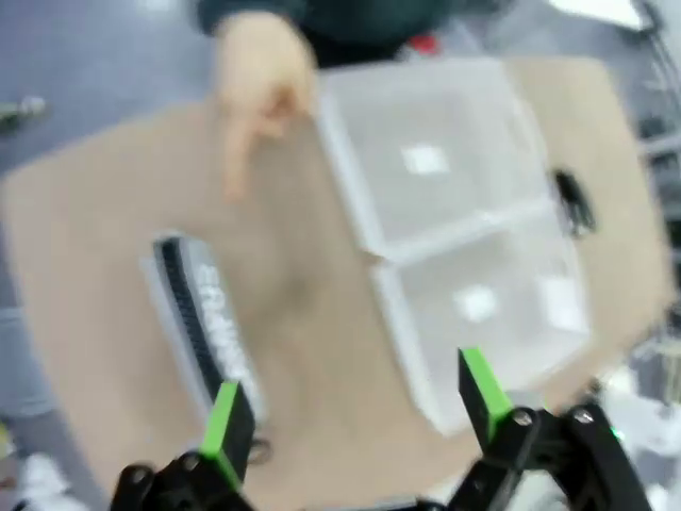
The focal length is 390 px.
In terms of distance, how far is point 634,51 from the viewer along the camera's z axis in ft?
7.089

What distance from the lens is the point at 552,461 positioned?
86 mm

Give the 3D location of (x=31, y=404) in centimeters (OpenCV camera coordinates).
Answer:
(-114.1, 52.6, 101.6)

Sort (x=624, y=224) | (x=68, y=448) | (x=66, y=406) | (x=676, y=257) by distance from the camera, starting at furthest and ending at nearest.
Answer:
(x=676, y=257), (x=68, y=448), (x=624, y=224), (x=66, y=406)

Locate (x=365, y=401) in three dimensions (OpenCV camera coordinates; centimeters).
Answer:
(3.0, 17.9, 46.8)

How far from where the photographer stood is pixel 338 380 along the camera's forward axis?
461 millimetres

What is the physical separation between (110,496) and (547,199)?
0.715m

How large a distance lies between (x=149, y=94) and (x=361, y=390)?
1.306m

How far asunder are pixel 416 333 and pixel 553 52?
2201 millimetres

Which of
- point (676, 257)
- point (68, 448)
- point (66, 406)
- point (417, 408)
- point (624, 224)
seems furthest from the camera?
point (676, 257)

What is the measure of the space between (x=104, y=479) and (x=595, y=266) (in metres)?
0.844

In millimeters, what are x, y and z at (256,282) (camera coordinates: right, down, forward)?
(-98, 26, 441)

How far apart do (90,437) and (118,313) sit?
0.166 meters

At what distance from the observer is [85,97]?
1.138 m

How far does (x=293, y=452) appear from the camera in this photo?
43.8cm

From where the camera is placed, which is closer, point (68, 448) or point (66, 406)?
point (66, 406)

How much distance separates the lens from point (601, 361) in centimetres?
59.7

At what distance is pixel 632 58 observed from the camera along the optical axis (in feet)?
7.002

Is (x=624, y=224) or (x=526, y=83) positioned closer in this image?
(x=526, y=83)

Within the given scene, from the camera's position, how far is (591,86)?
0.651m

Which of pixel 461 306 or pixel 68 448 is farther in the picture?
pixel 68 448

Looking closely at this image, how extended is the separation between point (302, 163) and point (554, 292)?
41.7 centimetres

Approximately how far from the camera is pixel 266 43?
27.4cm
